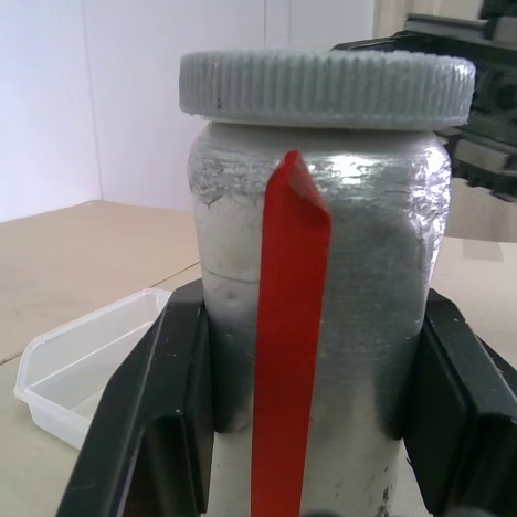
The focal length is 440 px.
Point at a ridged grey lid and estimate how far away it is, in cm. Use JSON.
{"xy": [328, 87], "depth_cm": 5.7}
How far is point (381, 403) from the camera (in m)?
0.073
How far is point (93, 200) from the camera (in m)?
0.830
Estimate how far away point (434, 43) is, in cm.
13.9
